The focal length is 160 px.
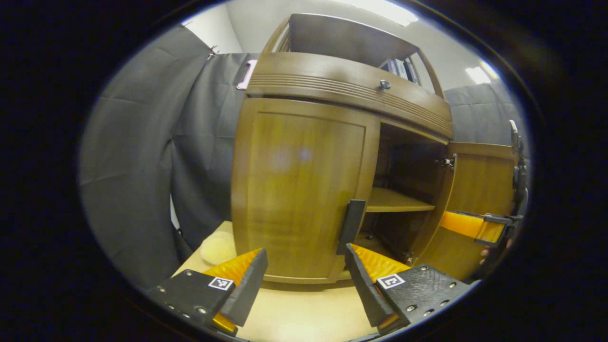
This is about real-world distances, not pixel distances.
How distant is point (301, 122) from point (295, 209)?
0.650 feet

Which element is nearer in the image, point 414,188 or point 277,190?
point 277,190

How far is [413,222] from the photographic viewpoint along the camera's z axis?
432mm

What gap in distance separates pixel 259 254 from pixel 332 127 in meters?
0.271

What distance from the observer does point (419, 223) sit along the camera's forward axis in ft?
1.295

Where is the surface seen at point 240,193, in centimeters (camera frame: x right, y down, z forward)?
(-13.1, 4.7, 29.3)

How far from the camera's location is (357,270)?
0.095 meters

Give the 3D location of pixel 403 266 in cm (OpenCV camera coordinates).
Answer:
(8.1, 8.5, 8.0)

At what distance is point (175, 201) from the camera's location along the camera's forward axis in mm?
713

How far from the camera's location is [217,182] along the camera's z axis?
2.526ft

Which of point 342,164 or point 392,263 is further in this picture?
point 342,164

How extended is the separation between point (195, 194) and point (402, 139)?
1.103 metres

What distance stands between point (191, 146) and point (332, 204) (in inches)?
34.56

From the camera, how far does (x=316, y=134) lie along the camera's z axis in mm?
286

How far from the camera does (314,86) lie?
0.274 meters

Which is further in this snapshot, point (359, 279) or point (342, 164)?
point (342, 164)

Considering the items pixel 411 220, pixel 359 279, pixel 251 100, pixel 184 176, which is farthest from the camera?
pixel 184 176

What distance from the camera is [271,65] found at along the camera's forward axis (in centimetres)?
26.5

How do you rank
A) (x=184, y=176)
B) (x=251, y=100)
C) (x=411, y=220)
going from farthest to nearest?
(x=184, y=176), (x=411, y=220), (x=251, y=100)

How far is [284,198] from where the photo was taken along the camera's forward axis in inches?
11.86

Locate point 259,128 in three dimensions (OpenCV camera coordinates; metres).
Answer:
(-0.086, -0.100, 0.277)

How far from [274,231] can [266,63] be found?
1.469 feet

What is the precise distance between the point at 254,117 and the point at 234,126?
60.1 centimetres
